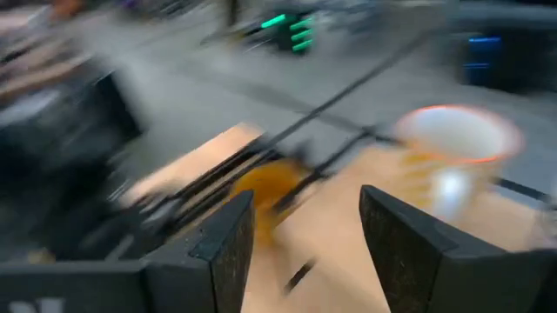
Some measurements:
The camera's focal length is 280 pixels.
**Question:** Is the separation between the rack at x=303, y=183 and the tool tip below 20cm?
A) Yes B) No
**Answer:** B)

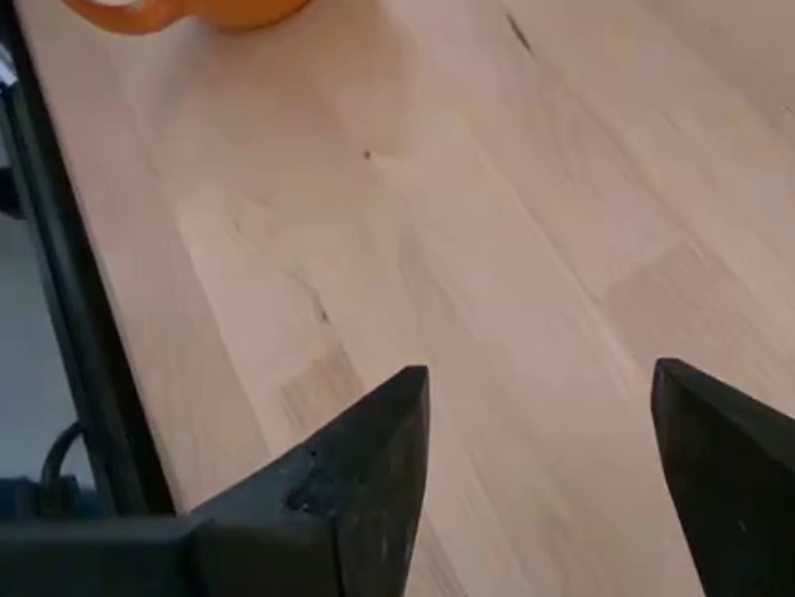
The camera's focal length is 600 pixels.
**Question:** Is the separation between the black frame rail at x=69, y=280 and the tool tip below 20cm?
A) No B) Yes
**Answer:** A)

